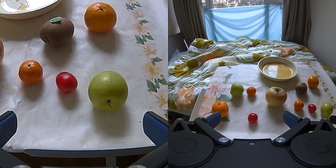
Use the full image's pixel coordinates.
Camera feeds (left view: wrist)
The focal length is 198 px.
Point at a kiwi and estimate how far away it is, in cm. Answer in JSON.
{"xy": [57, 32], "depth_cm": 30.9}
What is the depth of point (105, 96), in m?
0.243
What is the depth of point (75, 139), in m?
0.245
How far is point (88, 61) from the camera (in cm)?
31.9
